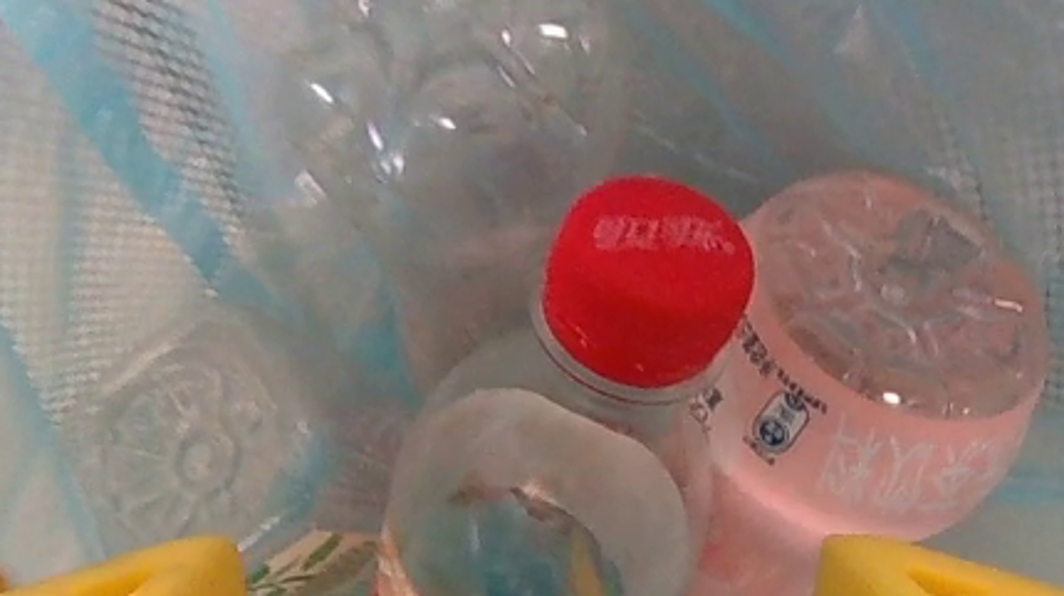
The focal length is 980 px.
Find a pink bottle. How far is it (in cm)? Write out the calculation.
Location: (887, 377)
Opposite edges: (703, 415), (991, 487)
Size in the image = sqrt((991 - 703)**2 + (487 - 415)**2) = 297 px
Actual size ~ 5.1 cm
Depth = focal length * actual size / size in the image = 980 * 5.1 / 297 = 16.8 cm
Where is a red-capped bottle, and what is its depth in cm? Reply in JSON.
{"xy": [649, 285], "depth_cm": 13.9}
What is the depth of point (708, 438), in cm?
18.2
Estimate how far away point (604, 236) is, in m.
0.143
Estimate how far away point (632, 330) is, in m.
0.139
